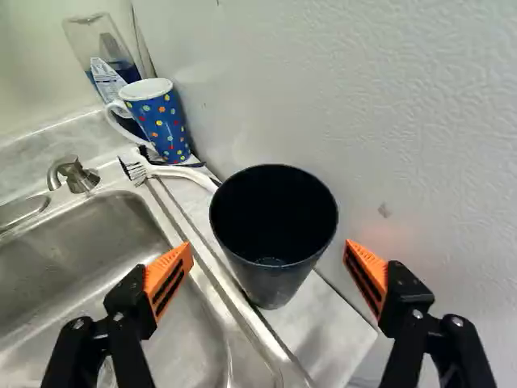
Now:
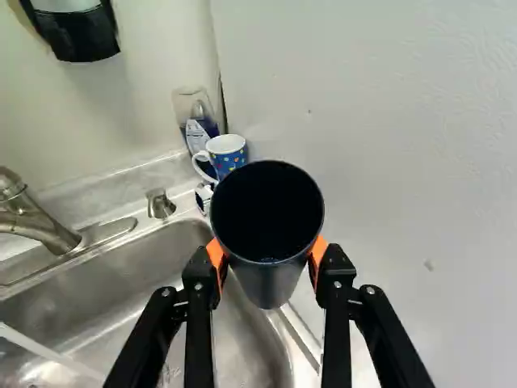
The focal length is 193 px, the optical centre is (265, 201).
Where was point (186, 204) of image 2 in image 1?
[112, 174]
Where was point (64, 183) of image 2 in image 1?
out of view
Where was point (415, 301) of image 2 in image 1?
hidden
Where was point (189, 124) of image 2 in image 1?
[94, 65]
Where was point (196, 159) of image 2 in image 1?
[113, 113]
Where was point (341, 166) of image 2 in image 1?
[265, 84]
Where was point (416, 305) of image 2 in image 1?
hidden
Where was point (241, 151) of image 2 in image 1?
[166, 97]
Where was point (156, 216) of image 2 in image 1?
[71, 190]
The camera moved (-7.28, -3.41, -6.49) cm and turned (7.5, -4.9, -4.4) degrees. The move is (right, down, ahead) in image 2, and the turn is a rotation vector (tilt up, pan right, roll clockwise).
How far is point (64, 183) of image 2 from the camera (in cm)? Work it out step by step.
Match in image 1: out of view, so can't triangulate
Estimated depth ≈ 41.7 cm
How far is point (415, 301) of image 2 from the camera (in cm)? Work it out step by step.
Match in image 1: hidden, so can't triangulate
Estimated depth ≈ 22.3 cm
